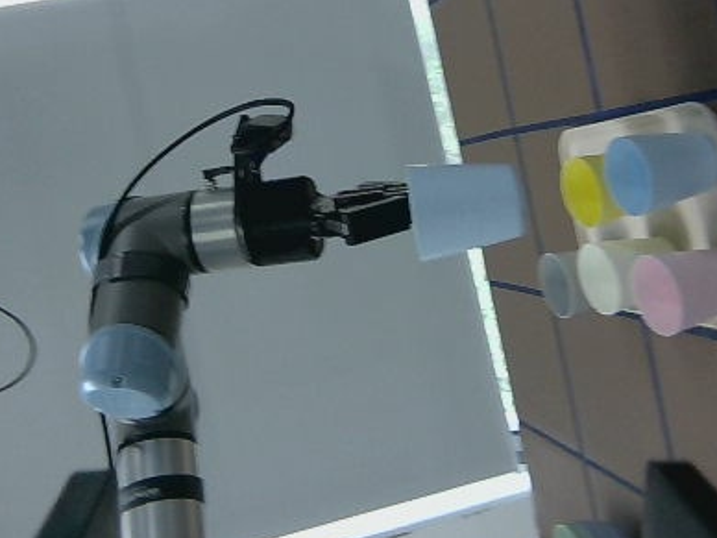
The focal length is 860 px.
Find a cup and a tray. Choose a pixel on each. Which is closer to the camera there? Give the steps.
Cup: pixel (684, 291), depth: about 75.7 cm
Tray: pixel (704, 220), depth: about 83.4 cm
Compare the depths: 75.7 < 83.4
Answer: cup
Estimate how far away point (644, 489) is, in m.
1.080
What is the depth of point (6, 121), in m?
2.440
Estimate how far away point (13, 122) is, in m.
2.442
